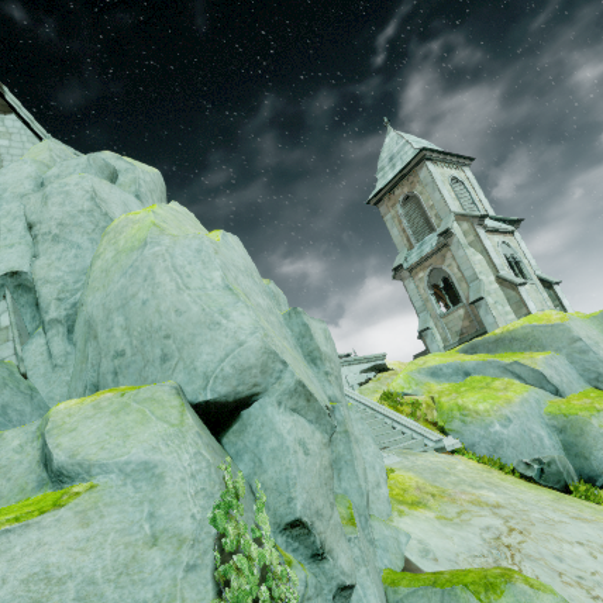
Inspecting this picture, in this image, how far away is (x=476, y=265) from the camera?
29036 mm

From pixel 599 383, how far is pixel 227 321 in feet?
58.8

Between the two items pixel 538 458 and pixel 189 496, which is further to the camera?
pixel 538 458

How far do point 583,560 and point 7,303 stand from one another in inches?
485

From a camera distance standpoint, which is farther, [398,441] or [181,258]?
[398,441]

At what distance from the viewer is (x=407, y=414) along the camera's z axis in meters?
17.0

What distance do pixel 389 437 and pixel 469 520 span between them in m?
5.17

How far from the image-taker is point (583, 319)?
20.8m

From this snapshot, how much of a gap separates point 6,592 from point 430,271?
30.3 meters

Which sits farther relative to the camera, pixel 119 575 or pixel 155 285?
pixel 155 285

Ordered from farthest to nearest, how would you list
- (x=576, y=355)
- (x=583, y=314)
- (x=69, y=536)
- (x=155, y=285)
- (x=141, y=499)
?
1. (x=583, y=314)
2. (x=576, y=355)
3. (x=155, y=285)
4. (x=141, y=499)
5. (x=69, y=536)

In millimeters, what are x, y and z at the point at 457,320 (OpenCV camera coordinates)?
(9607, 1270, 29776)

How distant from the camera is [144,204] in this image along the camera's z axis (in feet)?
37.3

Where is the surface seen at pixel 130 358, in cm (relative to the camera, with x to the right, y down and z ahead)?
(-248, 83, 623)

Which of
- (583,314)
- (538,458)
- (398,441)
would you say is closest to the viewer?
(538,458)

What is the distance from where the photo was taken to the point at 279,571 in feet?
14.5

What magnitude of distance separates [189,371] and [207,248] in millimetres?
1975

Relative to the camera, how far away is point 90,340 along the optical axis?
21.6 ft

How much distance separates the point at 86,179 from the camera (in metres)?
10.0

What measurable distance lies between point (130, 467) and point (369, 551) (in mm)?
4554

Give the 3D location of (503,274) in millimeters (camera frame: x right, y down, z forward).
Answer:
(11721, -1549, 28331)

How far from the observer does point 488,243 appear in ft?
96.3

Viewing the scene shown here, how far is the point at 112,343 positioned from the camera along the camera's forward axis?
6342 millimetres
